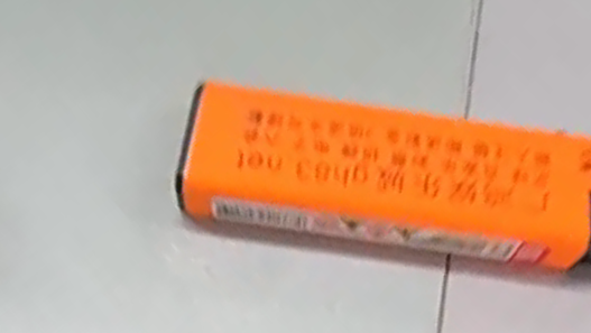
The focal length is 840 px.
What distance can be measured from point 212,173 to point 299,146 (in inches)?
0.60

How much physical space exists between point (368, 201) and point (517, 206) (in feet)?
0.081

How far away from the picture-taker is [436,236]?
14.1 cm

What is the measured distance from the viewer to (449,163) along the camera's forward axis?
0.142 m

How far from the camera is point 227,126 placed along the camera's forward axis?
0.142 meters

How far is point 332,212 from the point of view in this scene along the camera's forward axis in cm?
14.0

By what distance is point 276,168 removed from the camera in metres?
0.140

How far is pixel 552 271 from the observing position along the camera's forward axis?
0.479 ft

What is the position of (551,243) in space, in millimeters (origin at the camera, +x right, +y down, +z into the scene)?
(42, 13, 140)

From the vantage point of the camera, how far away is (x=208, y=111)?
142 millimetres

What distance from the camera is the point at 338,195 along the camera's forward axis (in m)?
0.140

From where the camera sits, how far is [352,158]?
0.464ft

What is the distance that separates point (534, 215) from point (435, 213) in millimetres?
16

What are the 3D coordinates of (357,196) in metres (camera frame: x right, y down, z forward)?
(0.010, 0.005, 0.140)

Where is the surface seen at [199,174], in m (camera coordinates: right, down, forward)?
(-0.016, 0.001, 0.140)
